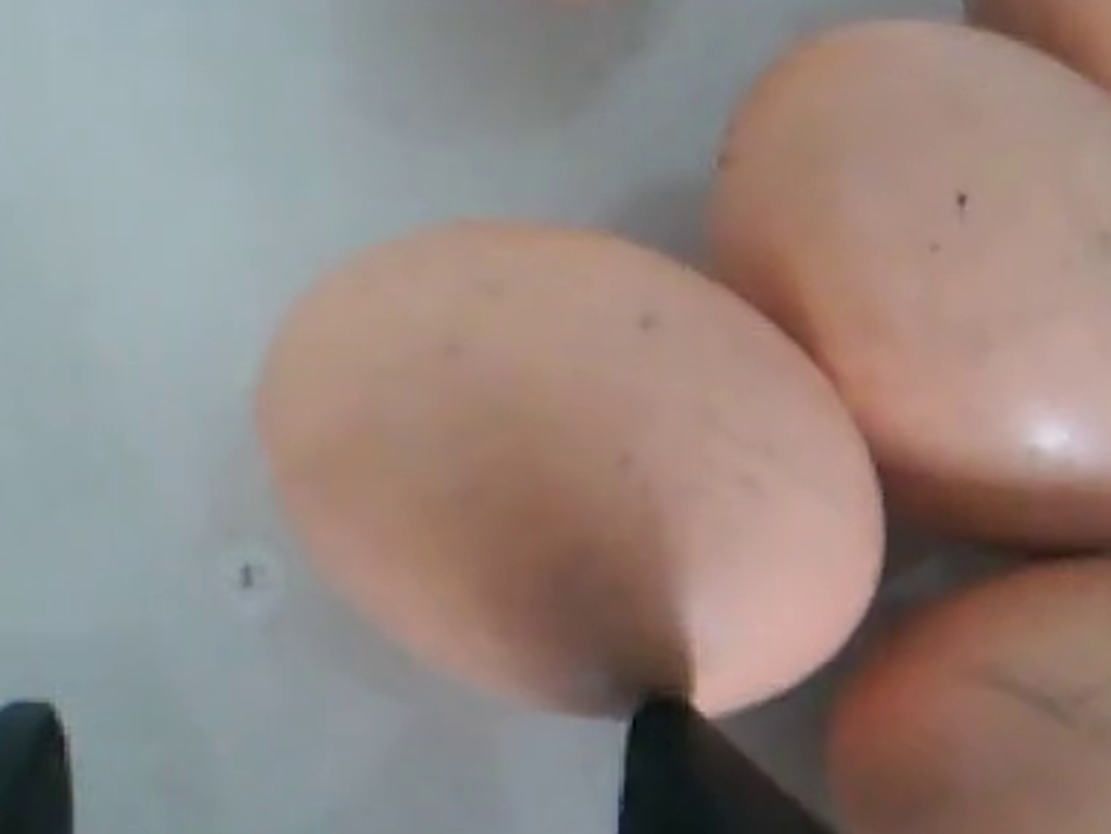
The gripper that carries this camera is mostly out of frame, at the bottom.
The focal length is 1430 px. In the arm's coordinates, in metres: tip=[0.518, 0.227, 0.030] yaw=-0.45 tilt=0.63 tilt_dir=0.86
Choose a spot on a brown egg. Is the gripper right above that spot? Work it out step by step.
Brown egg: pixel (564, 465)
Spot straight below the gripper: (303, 798)
Gap right in the picture ≈ 0.012 m
Gap up in the picture ≈ 0.027 m
Picture right, in the arm's axes = (cos(yaw), sin(yaw)) = (cos(-0.45), sin(-0.45)) = (0.900, -0.435)
Picture up, in the arm's axes = (-sin(yaw), cos(yaw)) = (0.435, 0.900)
Move = gap right · picture right + gap up · picture up = 0.012 · (0.900, -0.435) + 0.027 · (0.435, 0.900) = (0.023, 0.019) m
New position = tip + move = (0.518, 0.227) + (0.023, 0.019) = (0.541, 0.246) m
Distance to move = √(0.023² + 0.019²) = 0.030 m
Lined up (within 0.02 m)? 0.030 ≥ 0.02, so no
